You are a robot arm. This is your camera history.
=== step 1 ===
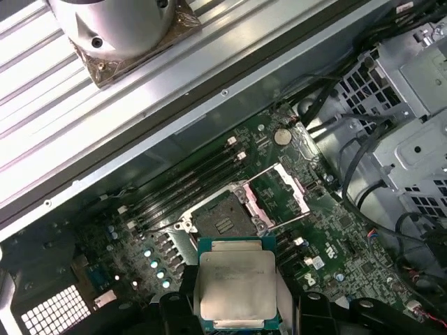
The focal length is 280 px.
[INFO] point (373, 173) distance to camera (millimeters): 338
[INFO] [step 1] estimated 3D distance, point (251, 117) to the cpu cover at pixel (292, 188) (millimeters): 97
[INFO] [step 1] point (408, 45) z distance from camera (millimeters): 253
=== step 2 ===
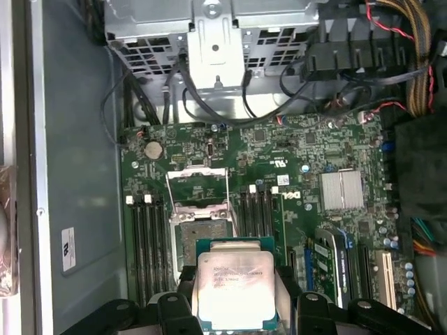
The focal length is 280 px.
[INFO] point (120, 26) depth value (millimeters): 248
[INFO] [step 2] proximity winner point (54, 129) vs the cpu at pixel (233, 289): cpu at pixel (233, 289)
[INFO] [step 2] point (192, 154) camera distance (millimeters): 321
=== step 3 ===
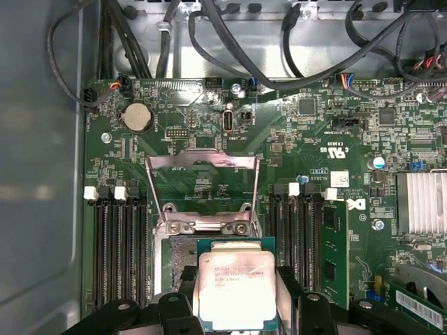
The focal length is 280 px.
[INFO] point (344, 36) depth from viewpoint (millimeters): 218
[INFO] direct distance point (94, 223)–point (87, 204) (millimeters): 15
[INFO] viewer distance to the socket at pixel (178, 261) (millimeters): 192
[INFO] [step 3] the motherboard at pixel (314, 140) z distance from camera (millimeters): 200
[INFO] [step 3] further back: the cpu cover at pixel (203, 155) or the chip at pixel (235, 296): cpu cover
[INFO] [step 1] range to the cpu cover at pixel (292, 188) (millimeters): 318
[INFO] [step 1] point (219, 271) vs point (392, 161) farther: point (392, 161)
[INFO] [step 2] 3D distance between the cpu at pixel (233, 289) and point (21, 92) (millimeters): 177
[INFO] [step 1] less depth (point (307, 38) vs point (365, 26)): point (307, 38)
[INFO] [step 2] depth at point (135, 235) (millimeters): 312
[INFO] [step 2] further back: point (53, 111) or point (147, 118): point (147, 118)
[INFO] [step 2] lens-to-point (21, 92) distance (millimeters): 173
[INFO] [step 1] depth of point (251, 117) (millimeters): 333
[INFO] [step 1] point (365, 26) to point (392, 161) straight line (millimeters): 126
